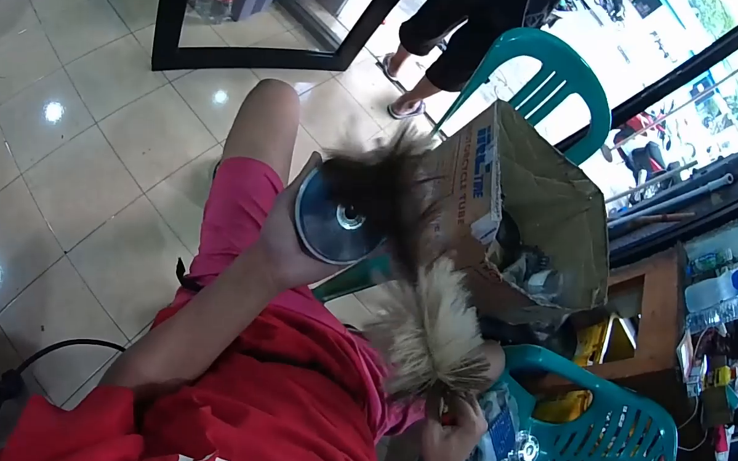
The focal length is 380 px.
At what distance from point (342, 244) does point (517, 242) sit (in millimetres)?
716

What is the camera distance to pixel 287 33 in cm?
149.8

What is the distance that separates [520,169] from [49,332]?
52.67 inches

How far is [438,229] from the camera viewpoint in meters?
0.707

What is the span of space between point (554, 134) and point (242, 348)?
3.450 meters

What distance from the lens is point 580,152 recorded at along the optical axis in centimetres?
84.1

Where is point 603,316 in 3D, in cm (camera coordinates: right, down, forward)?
(106.3, 40.3, 144.7)

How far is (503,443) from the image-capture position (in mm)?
872

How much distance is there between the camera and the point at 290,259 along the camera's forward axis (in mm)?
374

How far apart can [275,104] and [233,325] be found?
41.2cm

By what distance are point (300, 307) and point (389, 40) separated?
1855 mm

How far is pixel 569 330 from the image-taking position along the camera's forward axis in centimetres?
146.3

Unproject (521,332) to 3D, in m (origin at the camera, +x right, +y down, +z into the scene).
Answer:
(0.611, 0.416, 1.394)

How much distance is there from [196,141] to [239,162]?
2.313 feet

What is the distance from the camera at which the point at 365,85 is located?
5.414 feet

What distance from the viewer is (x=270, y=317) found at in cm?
43.4

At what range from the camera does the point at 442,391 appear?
0.416 metres

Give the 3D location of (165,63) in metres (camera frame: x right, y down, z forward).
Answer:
(-0.706, -0.569, 1.080)
